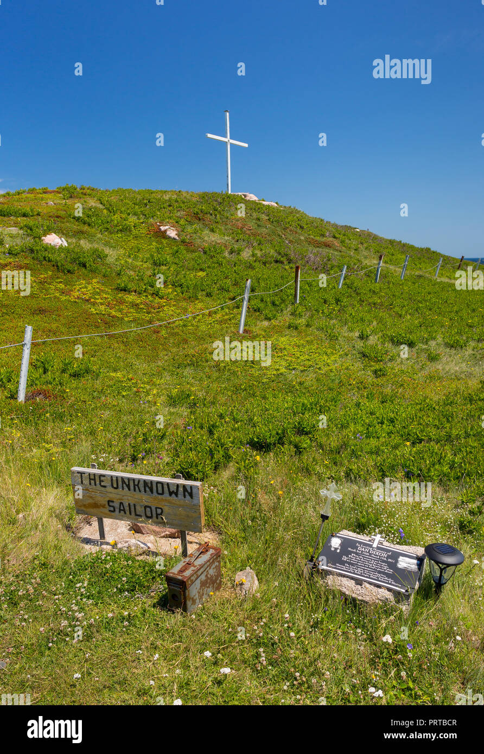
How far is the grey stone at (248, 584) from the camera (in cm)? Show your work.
Edge pixels: (240, 571), (252, 595)
Physical size ~ 26.6 cm
Size in the image = sqrt((252 - 240)**2 + (595 - 571)**2) = 27 px
Focal length ~ 400 px
Depth = focal length * physical size / size in the image = 400 * 26.6 / 27 = 394.1 cm
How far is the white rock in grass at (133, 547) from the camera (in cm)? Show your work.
Edge pixels: (119, 542), (148, 551)
Physical size ~ 35.4 cm
Size in the image = sqrt((148 - 119)**2 + (551 - 542)**2) = 30 px
Depth = focal length * physical size / size in the image = 400 * 35.4 / 30 = 472.0 cm
